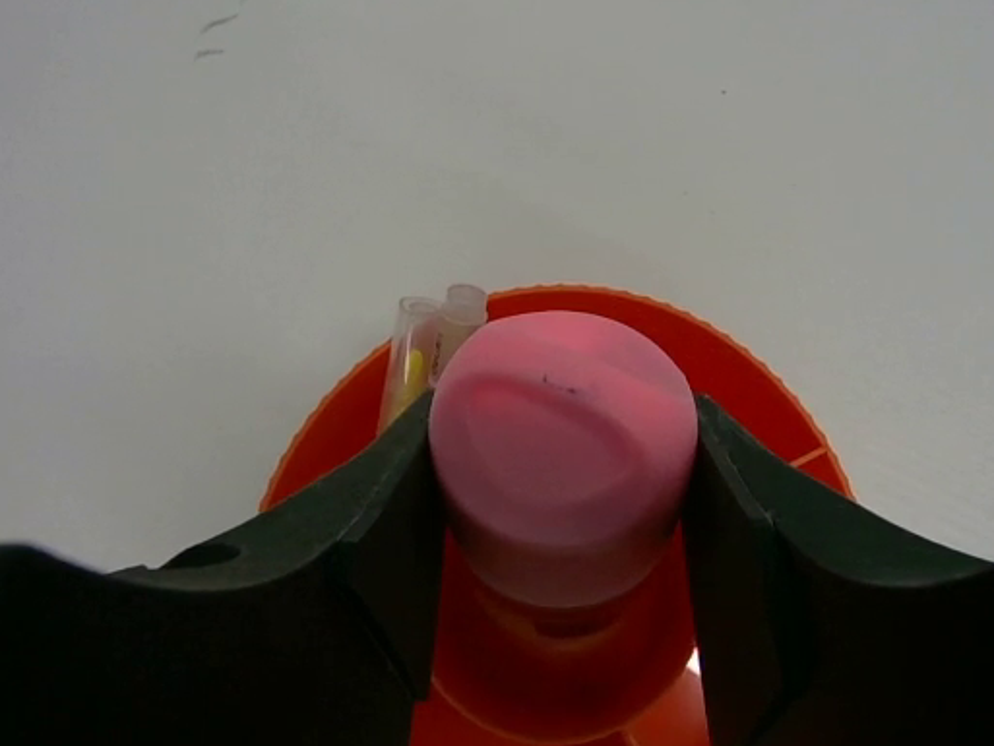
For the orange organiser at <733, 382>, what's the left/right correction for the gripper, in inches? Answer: 1.7 to the right
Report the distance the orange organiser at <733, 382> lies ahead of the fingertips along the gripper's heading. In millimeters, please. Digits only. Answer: 32
